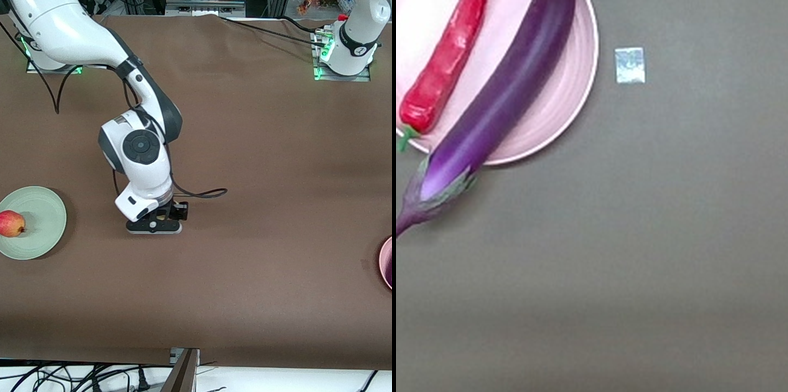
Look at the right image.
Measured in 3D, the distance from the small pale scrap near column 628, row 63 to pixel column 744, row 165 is 135 mm.
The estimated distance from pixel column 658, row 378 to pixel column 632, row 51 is 291 mm.
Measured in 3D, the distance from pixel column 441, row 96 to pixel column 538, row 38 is 94 mm.
